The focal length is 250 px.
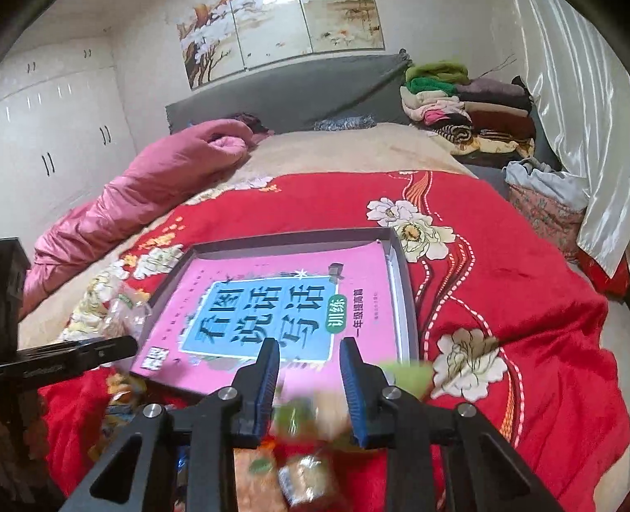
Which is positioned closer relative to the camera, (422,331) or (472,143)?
(422,331)

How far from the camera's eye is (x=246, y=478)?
10.7 centimetres

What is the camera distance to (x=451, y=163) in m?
0.660

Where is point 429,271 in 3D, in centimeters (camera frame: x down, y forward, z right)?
(1.5, 26.8, 13.0)

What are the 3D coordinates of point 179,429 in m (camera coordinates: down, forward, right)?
(0.054, 0.058, -0.043)

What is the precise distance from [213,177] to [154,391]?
866 mm

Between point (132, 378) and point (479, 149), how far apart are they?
1724mm

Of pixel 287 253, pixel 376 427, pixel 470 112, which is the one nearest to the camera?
pixel 376 427

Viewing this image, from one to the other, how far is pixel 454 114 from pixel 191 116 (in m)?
2.117

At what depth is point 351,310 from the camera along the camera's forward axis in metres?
0.247

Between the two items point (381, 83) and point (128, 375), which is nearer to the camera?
point (128, 375)

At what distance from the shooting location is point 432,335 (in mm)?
192

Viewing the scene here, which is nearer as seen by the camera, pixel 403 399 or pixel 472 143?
pixel 403 399

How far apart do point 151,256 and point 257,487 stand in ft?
1.404

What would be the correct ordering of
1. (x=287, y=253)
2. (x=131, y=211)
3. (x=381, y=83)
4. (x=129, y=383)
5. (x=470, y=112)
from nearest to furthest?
(x=129, y=383), (x=287, y=253), (x=131, y=211), (x=470, y=112), (x=381, y=83)

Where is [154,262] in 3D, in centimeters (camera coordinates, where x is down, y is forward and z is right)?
(0.5, 36.7, -27.0)

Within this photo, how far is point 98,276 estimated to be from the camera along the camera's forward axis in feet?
1.169

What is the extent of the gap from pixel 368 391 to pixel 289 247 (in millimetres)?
281

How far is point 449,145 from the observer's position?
1.243 m

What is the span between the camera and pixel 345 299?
26.1 centimetres

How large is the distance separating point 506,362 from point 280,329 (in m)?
0.220

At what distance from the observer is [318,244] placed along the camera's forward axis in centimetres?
33.8

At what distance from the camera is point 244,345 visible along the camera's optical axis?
0.230 metres
